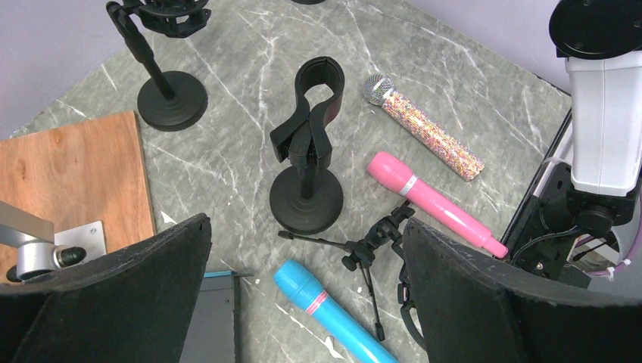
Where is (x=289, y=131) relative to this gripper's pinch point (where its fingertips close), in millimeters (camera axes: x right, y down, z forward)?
(-19, -61, 122)

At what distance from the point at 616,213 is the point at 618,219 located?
11mm

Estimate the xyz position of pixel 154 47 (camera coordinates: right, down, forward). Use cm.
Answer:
(-29.5, -24.3, 57.8)

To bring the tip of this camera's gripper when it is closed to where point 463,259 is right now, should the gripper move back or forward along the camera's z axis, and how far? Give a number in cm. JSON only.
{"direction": "back", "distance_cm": 5.6}

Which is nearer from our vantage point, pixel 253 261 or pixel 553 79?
pixel 253 261

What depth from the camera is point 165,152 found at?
51.1 cm

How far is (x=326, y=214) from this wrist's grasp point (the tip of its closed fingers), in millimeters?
327

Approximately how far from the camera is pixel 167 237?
110 millimetres

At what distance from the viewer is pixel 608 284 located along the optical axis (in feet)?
1.565

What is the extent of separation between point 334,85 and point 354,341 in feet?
1.010

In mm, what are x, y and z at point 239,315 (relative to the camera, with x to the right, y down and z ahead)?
(-107, 175, 431)

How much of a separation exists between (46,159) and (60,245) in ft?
0.526

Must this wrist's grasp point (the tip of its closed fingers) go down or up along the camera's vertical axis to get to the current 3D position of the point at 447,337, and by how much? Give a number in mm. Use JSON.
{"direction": "down", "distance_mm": 29}

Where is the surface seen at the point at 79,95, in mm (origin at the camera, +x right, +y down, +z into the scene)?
(-400, -146, 536)

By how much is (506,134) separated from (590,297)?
57.6 cm

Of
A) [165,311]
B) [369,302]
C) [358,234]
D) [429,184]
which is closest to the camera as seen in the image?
[165,311]

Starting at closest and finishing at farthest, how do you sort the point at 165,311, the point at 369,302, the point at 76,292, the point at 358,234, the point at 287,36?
the point at 76,292, the point at 165,311, the point at 369,302, the point at 358,234, the point at 287,36

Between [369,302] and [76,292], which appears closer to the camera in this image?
[76,292]

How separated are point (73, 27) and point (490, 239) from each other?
27.50 inches

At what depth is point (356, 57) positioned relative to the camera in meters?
0.595

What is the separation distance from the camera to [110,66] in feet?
1.832

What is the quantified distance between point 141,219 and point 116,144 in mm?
132

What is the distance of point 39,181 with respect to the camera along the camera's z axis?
0.469 m

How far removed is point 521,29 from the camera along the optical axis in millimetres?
598

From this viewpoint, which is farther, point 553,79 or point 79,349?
point 553,79

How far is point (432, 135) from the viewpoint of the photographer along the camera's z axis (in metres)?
0.510

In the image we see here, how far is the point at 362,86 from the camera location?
57.5 centimetres
